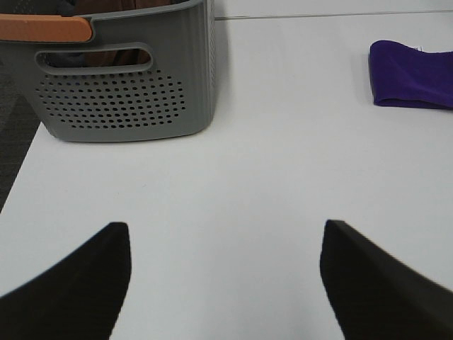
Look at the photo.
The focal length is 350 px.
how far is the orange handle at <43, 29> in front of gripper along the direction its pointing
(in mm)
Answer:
244 mm
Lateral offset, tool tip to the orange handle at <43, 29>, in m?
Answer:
left by 0.163 m
